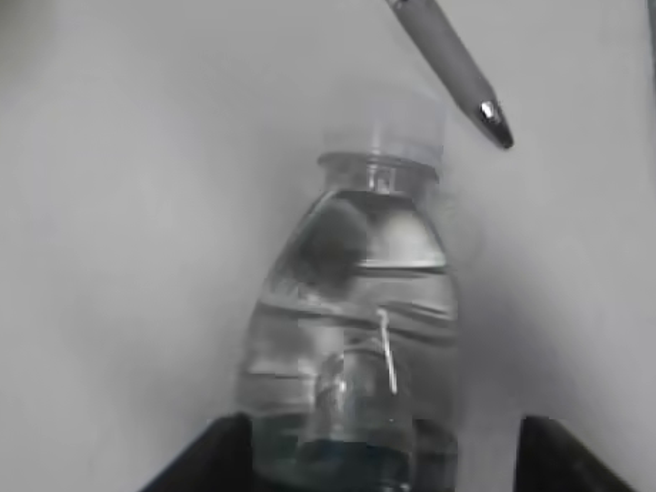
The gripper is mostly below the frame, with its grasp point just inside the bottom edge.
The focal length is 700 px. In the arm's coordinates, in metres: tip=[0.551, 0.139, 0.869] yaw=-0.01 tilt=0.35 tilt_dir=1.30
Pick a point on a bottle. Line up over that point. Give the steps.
Bottle: at (348, 390)
Going straight down, the gripper lands at: (364, 432)
Error right in the picture ≈ -0.003 m
Error up in the picture ≈ 0.009 m
Picture right, in the arm's axes = (cos(yaw), sin(yaw)) = (cos(-0.01), sin(-0.01)) = (1.000, -0.010)
Picture up, in the arm's axes = (-sin(yaw), cos(yaw)) = (0.010, 1.000)
Move = error right * picture right + error up * picture up = -0.003 * (1.000, -0.010) + 0.009 * (0.010, 1.000) = (-0.003, 0.009) m
Goal = tip + move = (0.551, 0.139) + (-0.003, 0.009) = (0.548, 0.148) m
Distance to move = sqrt((-0.003)^2 + 0.009^2) = 0.009 m
Lined up already (within 0.02 m)? 0.009 < 0.02, so yes
